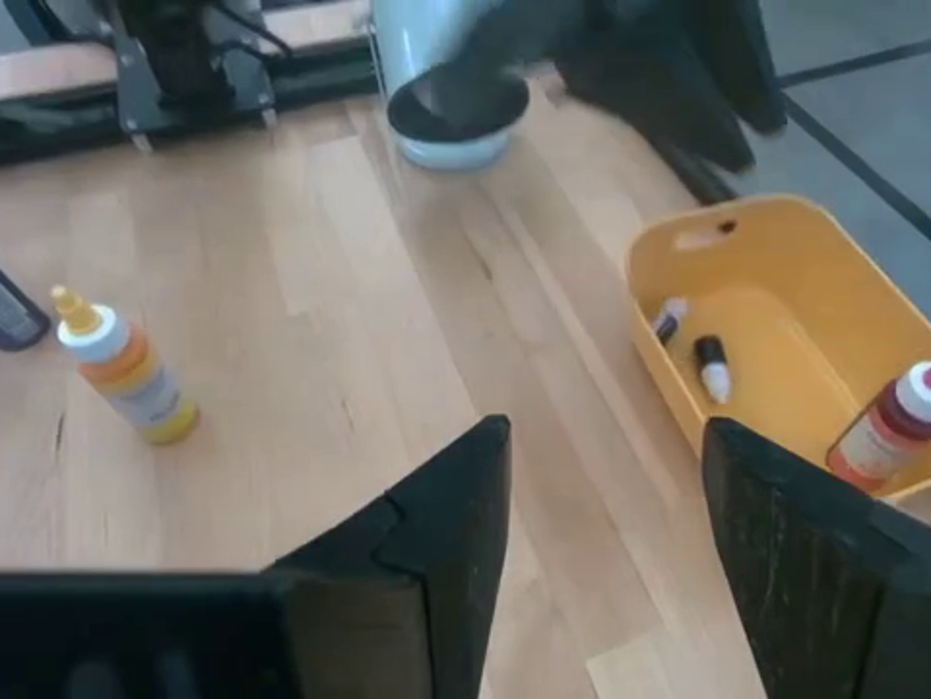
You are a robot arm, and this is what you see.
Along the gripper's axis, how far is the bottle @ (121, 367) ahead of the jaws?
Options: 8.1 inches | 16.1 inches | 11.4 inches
8.1 inches
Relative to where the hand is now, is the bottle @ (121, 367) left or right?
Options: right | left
left
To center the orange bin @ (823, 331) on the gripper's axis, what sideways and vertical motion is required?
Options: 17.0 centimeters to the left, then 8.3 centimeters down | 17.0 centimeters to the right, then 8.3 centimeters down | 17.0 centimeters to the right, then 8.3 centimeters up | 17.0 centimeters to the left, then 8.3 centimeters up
17.0 centimeters to the right, then 8.3 centimeters down
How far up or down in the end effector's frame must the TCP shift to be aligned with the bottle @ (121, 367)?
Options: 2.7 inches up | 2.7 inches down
2.7 inches down
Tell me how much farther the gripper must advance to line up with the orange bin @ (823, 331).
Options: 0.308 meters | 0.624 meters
0.308 meters
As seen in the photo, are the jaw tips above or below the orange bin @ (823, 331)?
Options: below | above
below
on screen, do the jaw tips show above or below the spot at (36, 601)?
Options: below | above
above
